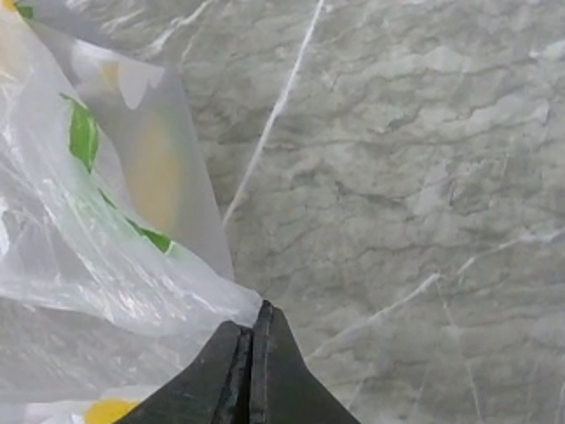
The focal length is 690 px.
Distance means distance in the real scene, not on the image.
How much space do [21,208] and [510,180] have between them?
17.8cm

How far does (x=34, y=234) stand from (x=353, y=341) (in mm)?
137

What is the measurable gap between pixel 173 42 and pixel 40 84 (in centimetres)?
11.9

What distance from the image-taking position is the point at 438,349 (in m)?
0.255

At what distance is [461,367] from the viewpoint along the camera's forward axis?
253mm

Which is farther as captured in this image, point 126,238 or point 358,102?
point 358,102

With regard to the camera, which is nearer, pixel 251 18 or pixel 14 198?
pixel 14 198

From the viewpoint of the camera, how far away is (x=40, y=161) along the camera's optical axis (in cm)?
16.7

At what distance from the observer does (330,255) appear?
0.266m

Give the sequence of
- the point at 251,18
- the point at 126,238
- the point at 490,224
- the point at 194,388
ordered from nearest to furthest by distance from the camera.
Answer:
the point at 194,388 → the point at 126,238 → the point at 490,224 → the point at 251,18

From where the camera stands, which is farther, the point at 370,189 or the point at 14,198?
the point at 370,189

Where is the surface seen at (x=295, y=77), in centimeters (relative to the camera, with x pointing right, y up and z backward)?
(0.5, 5.4, -28.0)

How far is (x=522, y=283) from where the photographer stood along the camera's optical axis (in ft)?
0.837

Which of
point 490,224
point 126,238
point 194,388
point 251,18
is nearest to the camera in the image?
point 194,388

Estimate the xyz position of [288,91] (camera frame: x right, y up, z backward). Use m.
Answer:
(0.002, 0.048, -0.279)

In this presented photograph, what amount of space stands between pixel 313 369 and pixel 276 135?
9.3cm

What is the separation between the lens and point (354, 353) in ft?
0.850

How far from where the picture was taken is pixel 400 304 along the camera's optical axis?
0.260 meters

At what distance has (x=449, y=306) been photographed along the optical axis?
25.7 centimetres

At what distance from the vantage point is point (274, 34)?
0.931 ft

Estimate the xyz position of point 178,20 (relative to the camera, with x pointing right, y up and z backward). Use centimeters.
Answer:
(-4.4, 8.0, -29.1)

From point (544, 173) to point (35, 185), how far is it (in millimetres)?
185
